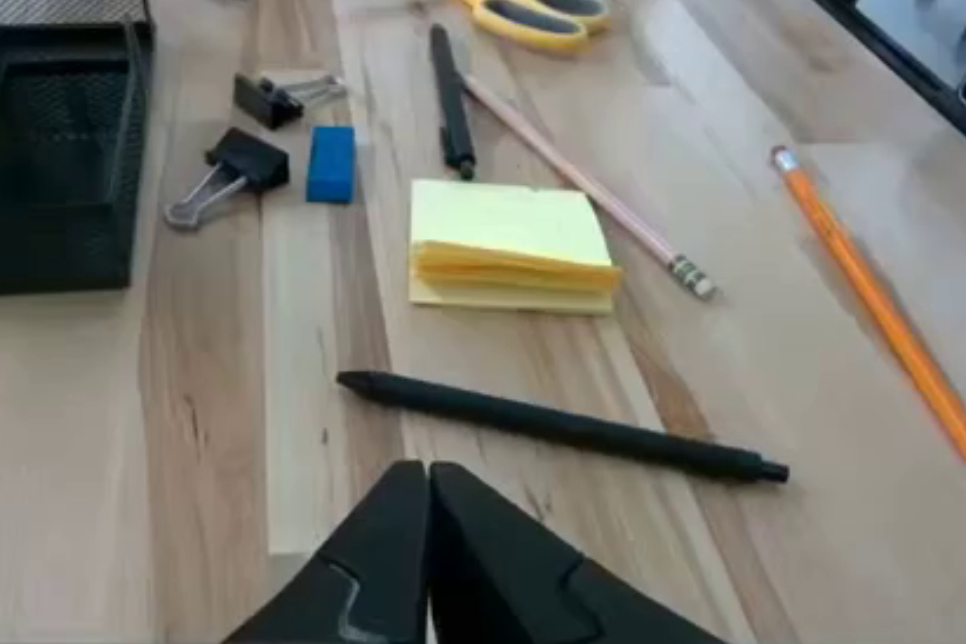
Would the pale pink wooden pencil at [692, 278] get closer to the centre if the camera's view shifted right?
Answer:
yes
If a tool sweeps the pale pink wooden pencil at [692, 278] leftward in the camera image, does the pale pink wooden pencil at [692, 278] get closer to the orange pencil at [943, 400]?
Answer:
no
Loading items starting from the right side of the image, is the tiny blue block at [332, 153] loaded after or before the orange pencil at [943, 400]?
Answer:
after
